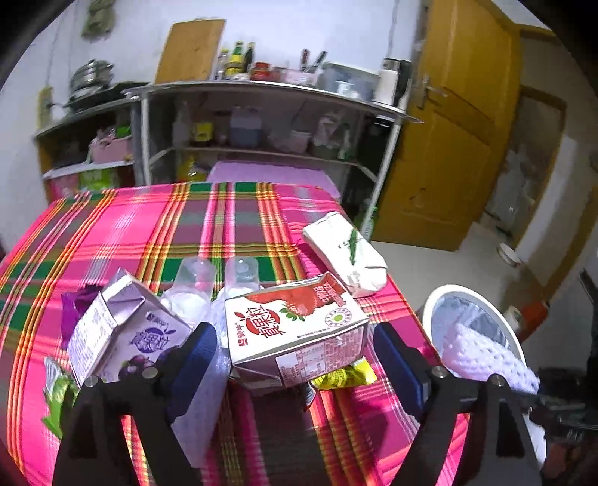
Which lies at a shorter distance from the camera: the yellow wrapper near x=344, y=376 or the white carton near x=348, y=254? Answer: The yellow wrapper
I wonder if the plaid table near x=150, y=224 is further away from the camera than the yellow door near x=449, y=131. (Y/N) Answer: N
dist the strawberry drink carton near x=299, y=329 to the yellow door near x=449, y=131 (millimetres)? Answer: About 1312 millimetres
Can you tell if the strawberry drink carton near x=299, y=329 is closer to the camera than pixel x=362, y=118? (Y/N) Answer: Y
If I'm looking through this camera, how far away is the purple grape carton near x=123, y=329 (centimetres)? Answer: About 8.8 centimetres
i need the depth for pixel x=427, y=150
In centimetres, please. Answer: About 94.2 centimetres
